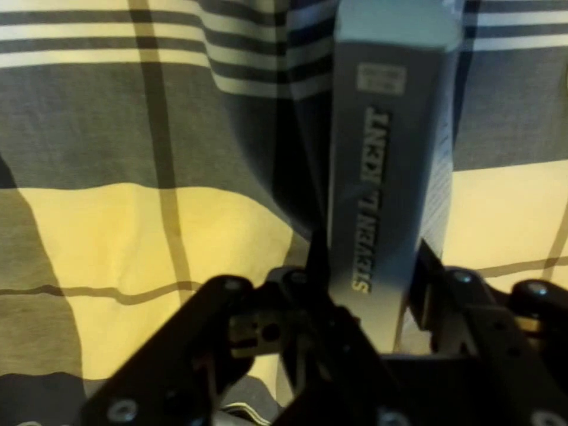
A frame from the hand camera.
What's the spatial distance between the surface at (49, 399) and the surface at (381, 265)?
It comes to 0.301m.

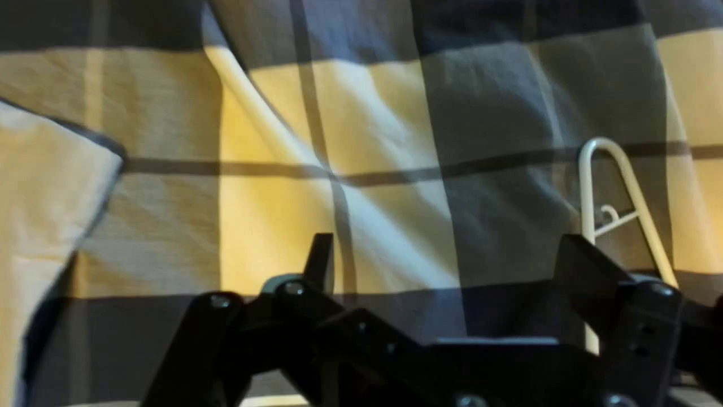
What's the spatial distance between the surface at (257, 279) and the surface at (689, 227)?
It comes to 0.270m.

